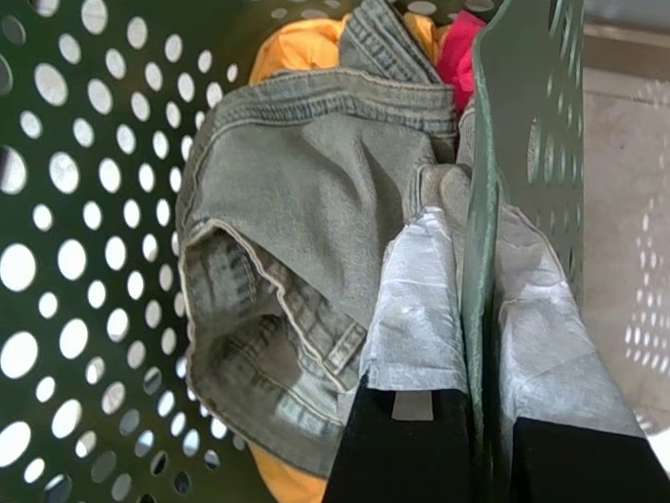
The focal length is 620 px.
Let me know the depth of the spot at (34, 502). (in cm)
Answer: Approximately 26 cm.
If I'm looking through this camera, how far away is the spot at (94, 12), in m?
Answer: Approximately 0.27 m.
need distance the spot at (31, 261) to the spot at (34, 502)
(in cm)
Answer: Approximately 10 cm.
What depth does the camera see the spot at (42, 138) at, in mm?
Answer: Approximately 259 mm.
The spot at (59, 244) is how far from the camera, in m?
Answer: Approximately 0.27 m.
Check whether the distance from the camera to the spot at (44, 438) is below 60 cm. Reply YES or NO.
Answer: YES.
